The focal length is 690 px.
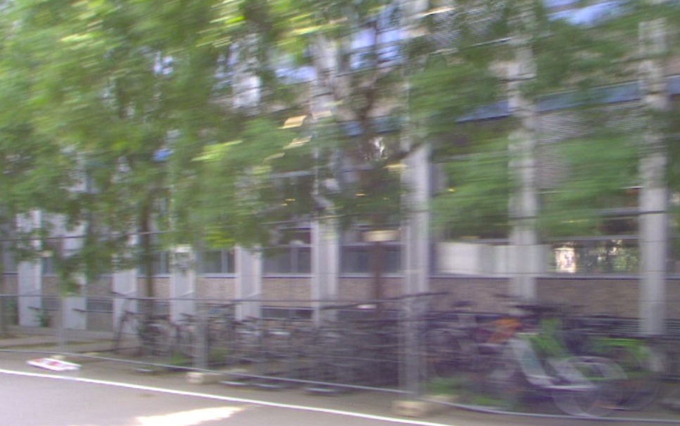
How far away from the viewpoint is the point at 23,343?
14650 mm

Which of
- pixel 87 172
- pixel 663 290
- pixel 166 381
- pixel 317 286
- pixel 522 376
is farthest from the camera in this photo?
pixel 317 286

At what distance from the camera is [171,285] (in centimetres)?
2190

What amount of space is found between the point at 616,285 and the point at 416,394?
23.6ft

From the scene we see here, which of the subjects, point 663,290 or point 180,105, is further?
point 663,290

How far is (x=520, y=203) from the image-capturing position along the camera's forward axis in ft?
15.7

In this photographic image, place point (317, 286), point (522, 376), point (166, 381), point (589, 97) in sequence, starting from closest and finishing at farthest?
1. point (589, 97)
2. point (522, 376)
3. point (166, 381)
4. point (317, 286)

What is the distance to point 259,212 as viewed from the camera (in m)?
6.56

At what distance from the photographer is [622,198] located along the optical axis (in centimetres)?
509

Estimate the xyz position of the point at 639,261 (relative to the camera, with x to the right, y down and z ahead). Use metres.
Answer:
(6.00, 0.92, 13.26)

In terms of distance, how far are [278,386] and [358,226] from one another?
2341mm

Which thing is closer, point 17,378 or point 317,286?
point 17,378

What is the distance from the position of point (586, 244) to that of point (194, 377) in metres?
6.23

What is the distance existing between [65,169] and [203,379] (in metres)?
3.56

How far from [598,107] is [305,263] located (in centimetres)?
1426

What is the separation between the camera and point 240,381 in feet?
30.4

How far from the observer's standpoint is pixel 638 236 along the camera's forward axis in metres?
13.3

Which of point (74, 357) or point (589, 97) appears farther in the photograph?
point (74, 357)

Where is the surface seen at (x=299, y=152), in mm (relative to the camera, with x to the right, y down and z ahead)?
(-363, -537, 6690)

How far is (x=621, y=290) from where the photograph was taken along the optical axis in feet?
43.7

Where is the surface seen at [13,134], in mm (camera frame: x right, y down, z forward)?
(-4646, -1049, 10681)

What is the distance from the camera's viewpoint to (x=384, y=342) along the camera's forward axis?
9.42 meters

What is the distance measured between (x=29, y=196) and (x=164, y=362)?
3037 millimetres
